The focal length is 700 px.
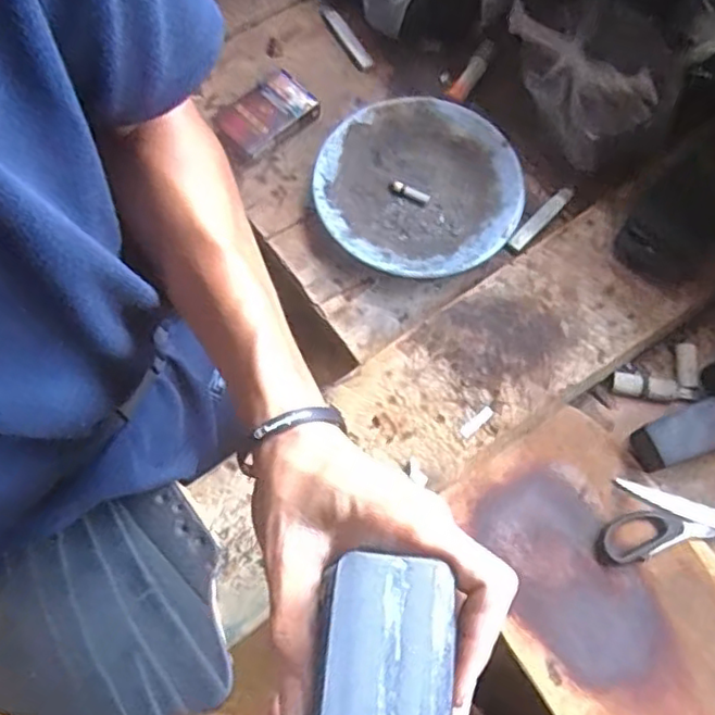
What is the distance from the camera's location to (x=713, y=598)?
0.563m

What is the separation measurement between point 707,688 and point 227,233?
49.4 cm

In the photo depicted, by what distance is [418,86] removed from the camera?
72.0cm

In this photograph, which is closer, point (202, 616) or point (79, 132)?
point (79, 132)

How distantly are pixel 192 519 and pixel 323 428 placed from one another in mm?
255

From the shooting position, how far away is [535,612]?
1.806ft

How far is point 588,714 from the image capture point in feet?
1.731

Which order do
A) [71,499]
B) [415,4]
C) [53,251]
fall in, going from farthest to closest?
[415,4] > [71,499] > [53,251]

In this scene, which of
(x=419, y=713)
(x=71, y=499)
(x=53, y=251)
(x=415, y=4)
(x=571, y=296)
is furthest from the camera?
(x=415, y=4)

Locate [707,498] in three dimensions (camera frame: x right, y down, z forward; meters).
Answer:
(0.292, 0.117, 0.584)

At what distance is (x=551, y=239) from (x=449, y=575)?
45.0 cm

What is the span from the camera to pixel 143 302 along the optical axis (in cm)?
39.3

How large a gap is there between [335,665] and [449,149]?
1.774 ft

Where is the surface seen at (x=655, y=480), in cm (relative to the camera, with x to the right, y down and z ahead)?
(25.0, 10.4, 58.7)

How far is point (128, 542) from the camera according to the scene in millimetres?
544

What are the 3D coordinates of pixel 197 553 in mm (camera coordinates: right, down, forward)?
(-125, 153, 544)

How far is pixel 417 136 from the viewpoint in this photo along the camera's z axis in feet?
2.267

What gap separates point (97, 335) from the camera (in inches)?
14.41

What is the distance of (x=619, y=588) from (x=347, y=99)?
0.518 meters

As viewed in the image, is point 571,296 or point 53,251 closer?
point 53,251

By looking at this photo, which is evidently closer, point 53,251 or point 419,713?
point 419,713

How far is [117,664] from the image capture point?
512 mm

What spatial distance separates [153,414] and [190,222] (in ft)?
0.596
